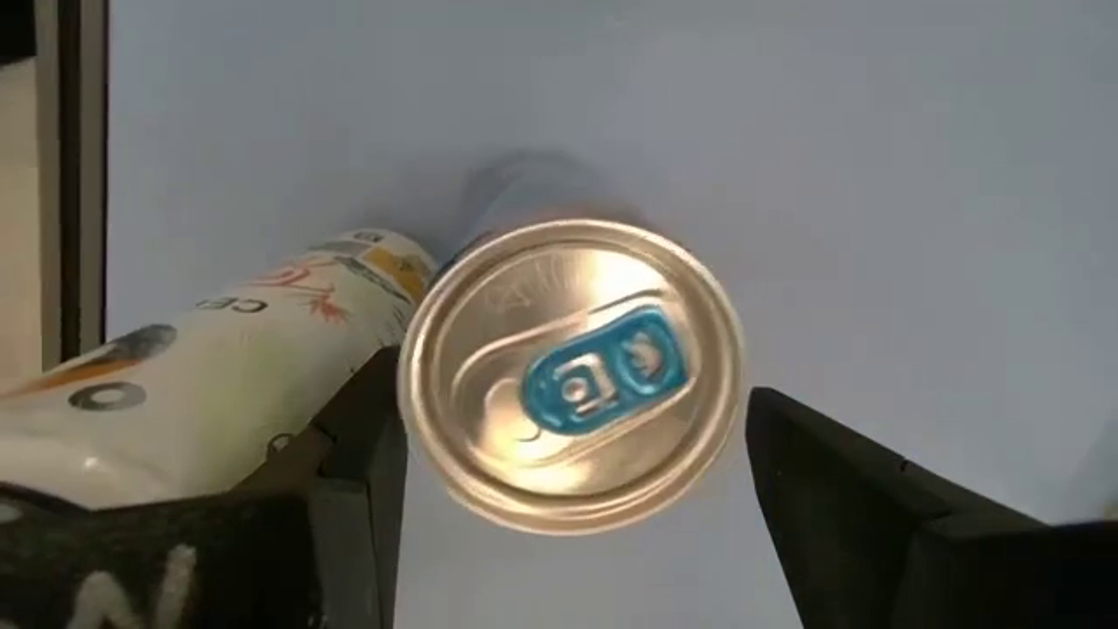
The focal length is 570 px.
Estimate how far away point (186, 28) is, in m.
0.172
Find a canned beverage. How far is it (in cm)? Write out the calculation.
Pixel: (572, 381)
Edge pixels: (444, 269), (696, 477)
Size in the image = √((696 - 444)² + (477 - 269)²) = 327 px
Physical size ≈ 4.8 cm
Distance from the camera = focal length × physical size / size in the image = 570 × 4.8 / 327 = 8.4 cm
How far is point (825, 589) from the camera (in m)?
0.080
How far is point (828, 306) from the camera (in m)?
0.218
